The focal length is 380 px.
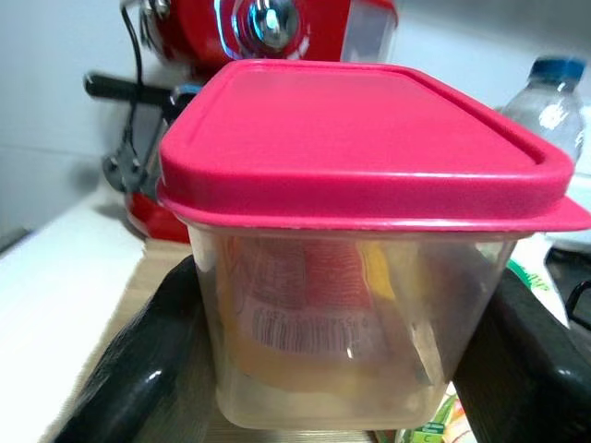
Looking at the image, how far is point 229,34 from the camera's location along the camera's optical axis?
34.7 cm

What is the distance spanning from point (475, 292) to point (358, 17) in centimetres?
38.2

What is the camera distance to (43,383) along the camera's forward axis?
18.5cm

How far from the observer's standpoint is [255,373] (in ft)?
0.260

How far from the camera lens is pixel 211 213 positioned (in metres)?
0.054

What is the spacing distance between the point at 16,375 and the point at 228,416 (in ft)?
0.529

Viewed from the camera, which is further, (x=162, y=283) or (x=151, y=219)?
(x=151, y=219)

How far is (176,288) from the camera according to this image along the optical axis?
0.071 meters

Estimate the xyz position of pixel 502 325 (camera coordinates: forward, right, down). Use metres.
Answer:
(0.064, 0.035, 0.018)

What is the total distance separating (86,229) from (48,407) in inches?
10.25

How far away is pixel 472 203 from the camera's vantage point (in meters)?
0.053

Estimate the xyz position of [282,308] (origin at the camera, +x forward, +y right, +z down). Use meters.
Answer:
(0.068, -0.003, 0.016)

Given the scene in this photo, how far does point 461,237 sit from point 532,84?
0.884 feet

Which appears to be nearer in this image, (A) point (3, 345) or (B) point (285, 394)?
(B) point (285, 394)

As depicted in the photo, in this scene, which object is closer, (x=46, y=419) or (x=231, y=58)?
(x=46, y=419)

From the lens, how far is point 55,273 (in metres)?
0.294

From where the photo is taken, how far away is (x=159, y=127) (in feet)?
1.252

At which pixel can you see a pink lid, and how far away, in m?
[360,139], 0.063 m
